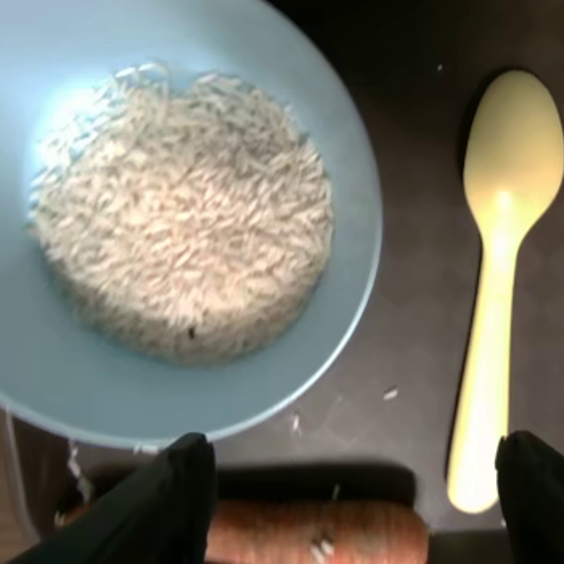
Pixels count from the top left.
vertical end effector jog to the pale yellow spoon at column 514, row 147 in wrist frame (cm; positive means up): 3.6
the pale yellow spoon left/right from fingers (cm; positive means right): 5.3
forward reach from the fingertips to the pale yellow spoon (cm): 9.7
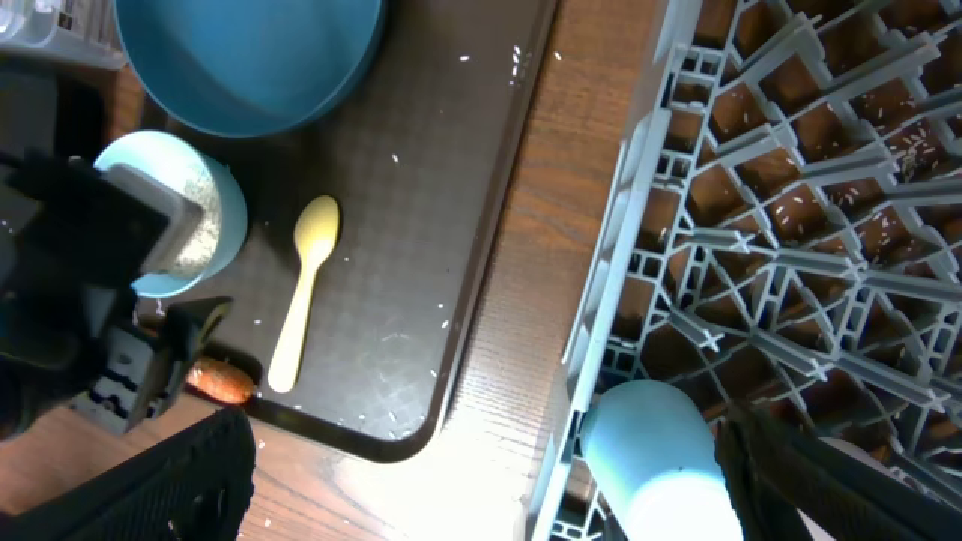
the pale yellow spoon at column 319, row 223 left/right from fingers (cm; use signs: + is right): -12.1
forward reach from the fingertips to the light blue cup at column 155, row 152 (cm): 28.6
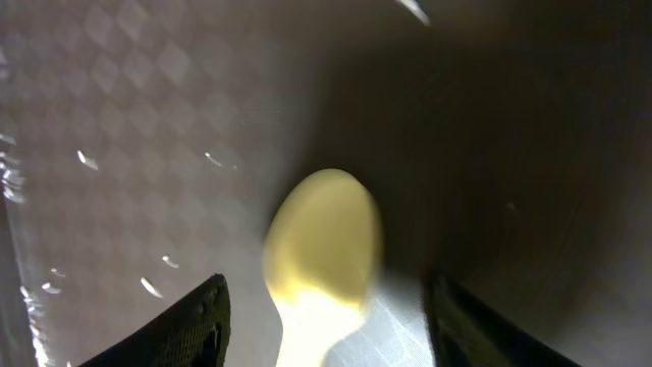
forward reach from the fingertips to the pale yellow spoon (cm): 0.9
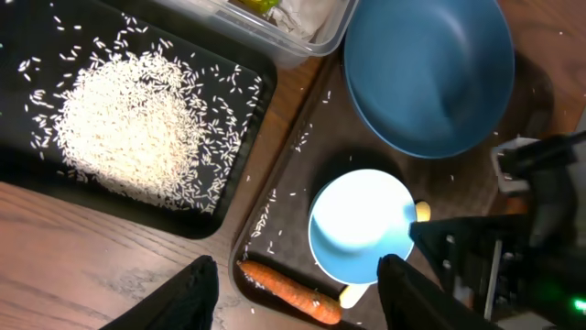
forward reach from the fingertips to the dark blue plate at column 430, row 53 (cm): 31.0
